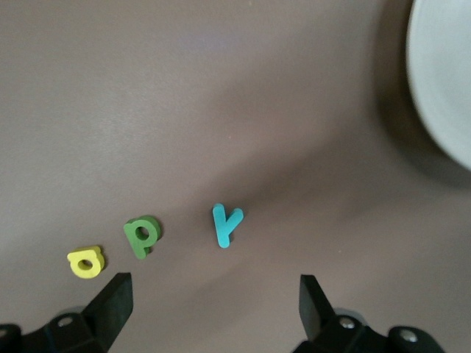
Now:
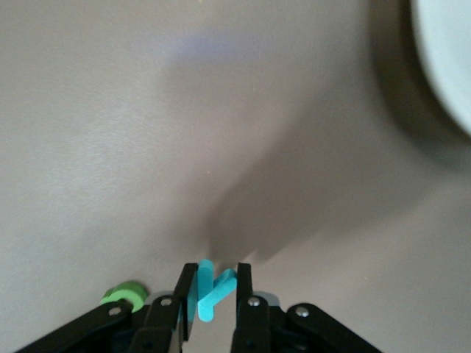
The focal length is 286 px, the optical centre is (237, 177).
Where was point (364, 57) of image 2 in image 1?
[367, 70]
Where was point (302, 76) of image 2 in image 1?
[316, 76]
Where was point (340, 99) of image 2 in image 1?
[343, 99]
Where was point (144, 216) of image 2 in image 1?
[172, 163]
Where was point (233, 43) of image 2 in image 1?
[269, 40]
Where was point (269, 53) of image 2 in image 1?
[295, 53]
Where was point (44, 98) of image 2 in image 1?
[116, 56]
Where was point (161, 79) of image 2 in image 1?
[208, 57]
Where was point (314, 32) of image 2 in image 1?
[332, 43]
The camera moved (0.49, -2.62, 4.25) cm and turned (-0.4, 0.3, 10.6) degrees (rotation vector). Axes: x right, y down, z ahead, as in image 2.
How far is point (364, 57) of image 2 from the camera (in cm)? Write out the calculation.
In image 1: (367, 70)
Lens distortion: small
Corrected for the turn = (367, 70) rotated by (0.4, -0.3, -10.6) degrees = (344, 46)
Disparity in x = 344 − 364 = -20 px
Pixels from centre = 344 − 237 = 107 px
Depth = (focal length × move right − pixels from centre × move ahead) ÷ disparity = (286 × 0.49 − 107 × 4.25) ÷ (-20) = (140.14 − 454.75) ÷ (-20) = -314.61 ÷ (-20) = 15.7 cm
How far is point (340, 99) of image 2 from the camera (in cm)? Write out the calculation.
In image 1: (343, 99)
Lens distortion: small
Corrected for the turn = (343, 99) rotated by (0.4, -0.3, -10.6) degrees = (325, 79)
Disparity in y = 79 − 99 = -20 px
Pixels from centre = 79 − 177 = -98 px
Depth = (focal length × move down − pixels from centre × move ahead) ÷ disparity = (286 × (-2.62) − (-98) × 4.25) ÷ (-20) = (-749.32 − (-416.5)) ÷ (-20) = -332.82 ÷ (-20) = 16.6 cm
